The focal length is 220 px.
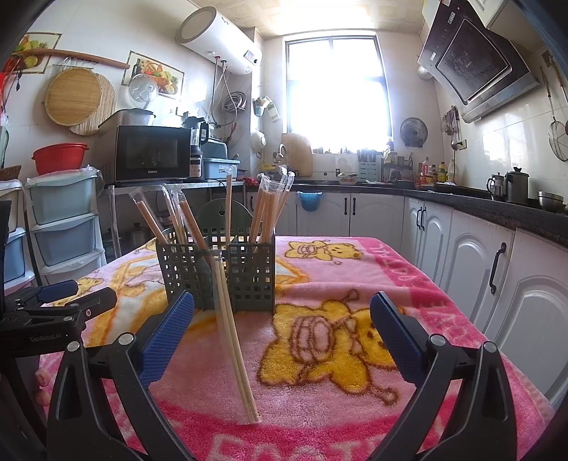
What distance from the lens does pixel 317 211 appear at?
1.632 metres

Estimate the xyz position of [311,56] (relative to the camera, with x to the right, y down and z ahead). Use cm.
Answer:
(35.4, -214.2, 196.8)

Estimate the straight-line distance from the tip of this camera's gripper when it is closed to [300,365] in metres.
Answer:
0.131

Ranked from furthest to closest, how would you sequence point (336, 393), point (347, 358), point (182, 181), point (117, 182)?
point (182, 181) → point (117, 182) → point (347, 358) → point (336, 393)

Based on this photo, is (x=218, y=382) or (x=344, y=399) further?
(x=218, y=382)

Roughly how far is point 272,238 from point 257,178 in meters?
2.005

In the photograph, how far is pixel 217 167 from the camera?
148.9 centimetres

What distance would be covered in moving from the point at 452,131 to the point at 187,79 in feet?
7.674

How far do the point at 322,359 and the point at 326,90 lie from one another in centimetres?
253.4

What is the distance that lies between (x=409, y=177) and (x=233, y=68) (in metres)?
1.960

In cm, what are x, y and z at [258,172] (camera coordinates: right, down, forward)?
(-23.8, -63.2, 220.9)

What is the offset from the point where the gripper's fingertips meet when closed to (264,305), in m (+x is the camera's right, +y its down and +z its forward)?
(-0.027, 0.070, 0.181)

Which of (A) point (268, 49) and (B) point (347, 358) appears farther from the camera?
(A) point (268, 49)

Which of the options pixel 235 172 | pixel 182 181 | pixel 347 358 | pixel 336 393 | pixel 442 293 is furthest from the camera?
pixel 235 172

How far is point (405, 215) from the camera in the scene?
138.6 cm

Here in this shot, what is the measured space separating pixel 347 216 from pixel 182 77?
69.57 inches

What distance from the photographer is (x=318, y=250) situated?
1.980ft

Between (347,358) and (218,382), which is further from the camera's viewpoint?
(347,358)

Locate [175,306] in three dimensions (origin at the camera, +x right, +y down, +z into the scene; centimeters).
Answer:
(-5.0, 3.4, 9.0)

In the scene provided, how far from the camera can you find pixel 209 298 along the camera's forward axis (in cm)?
30.8

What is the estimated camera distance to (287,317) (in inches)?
11.69

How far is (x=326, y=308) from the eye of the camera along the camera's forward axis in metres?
0.316

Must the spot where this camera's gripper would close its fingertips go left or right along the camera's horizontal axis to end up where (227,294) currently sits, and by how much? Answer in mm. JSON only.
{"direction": "left", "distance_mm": 62}

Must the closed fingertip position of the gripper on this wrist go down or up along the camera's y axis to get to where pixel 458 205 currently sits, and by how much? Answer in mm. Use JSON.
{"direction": "up", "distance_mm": 133}

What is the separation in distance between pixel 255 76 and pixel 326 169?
1.283 metres

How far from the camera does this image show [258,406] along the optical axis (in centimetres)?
14.9

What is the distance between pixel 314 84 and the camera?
2.031 meters
